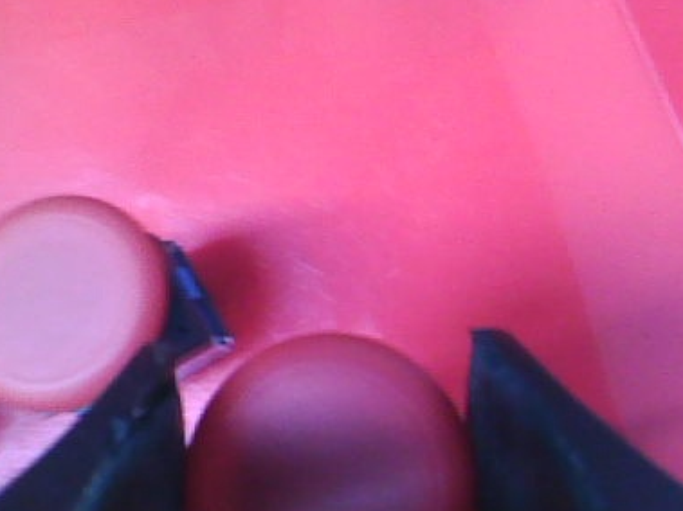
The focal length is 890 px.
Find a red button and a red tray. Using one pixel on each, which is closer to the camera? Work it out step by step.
Red button: pixel (332, 475), depth ≈ 10.4 cm
Red tray: pixel (467, 24), depth ≈ 25.2 cm
Depths: 10.4 < 25.2
Closer: red button
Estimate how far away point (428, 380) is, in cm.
11.3
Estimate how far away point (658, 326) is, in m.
0.226
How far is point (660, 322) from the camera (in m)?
0.227
